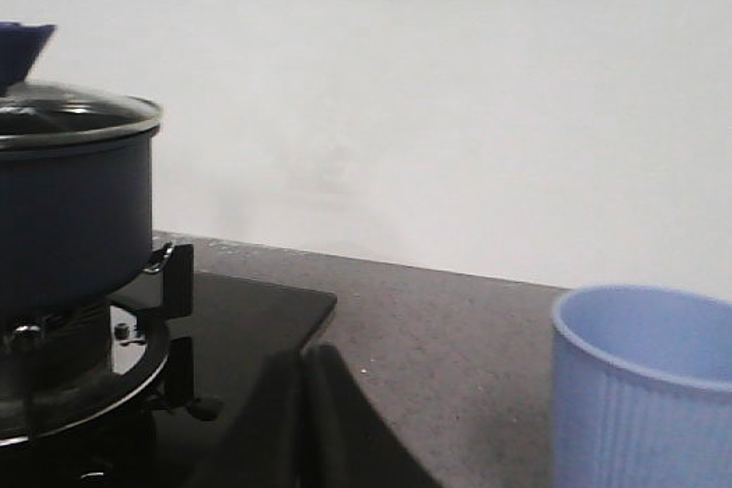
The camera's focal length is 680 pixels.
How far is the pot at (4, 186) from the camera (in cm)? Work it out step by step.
Real size ≈ 14.4 cm
Edges: (9, 24), (9, 319)
Apparent size = 319 − 24 = 295 px
Depth = focal length × real size ÷ apparent size = 680 × 14.4 ÷ 295 = 33.2 cm
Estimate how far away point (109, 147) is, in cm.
33.2
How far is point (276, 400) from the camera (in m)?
0.087
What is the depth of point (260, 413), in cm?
8.3
